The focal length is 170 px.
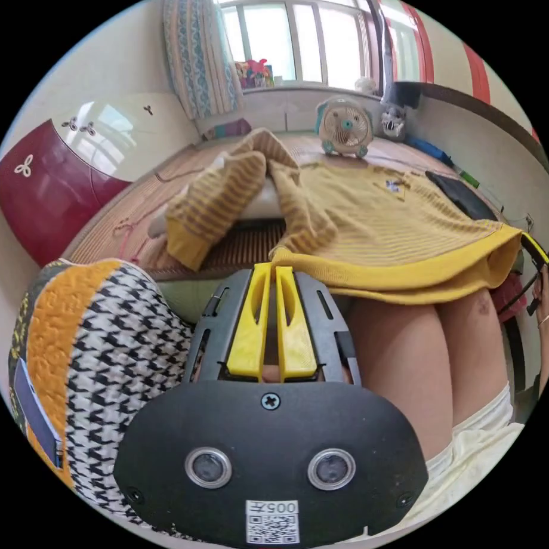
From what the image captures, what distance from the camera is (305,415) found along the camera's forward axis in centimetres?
4.3

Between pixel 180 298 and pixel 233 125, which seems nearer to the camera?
pixel 180 298

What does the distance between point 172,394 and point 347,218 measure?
0.51 m

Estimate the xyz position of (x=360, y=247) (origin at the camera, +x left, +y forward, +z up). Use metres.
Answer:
(-0.213, 0.382, 0.067)

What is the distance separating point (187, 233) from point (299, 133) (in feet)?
5.72

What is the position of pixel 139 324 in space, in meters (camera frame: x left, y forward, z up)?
(0.236, 0.230, -0.088)

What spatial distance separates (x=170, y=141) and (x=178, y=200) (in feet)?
4.29

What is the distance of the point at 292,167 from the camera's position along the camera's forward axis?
41.1 centimetres

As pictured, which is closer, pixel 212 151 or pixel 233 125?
pixel 212 151

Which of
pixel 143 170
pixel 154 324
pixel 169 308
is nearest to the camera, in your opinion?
pixel 154 324

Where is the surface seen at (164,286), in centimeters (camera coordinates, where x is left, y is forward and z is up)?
(27.1, 36.5, -2.9)

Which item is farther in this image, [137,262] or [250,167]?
[137,262]

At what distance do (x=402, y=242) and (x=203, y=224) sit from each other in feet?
1.69

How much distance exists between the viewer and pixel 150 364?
0.23m

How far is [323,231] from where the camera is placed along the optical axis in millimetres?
364

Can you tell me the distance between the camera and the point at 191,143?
1.33 metres

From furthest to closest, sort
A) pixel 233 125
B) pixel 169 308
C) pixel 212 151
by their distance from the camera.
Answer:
pixel 233 125, pixel 212 151, pixel 169 308

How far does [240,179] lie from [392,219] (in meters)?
0.46

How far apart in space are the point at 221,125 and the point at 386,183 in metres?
1.97

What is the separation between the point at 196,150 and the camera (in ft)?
4.50

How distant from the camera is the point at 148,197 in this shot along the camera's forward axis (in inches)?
29.05

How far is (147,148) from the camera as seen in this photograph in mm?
749

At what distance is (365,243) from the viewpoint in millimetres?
388
